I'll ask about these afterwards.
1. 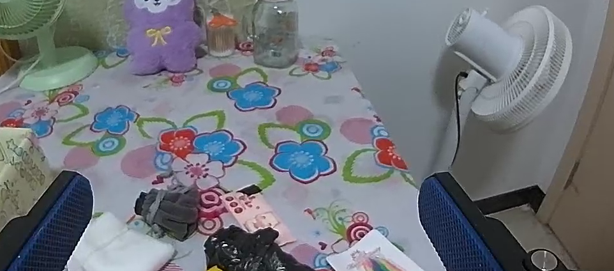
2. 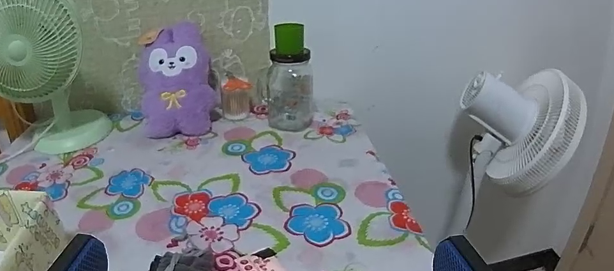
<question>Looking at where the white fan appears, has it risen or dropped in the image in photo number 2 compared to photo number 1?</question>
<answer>dropped</answer>
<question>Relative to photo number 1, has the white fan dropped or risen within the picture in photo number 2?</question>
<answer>dropped</answer>
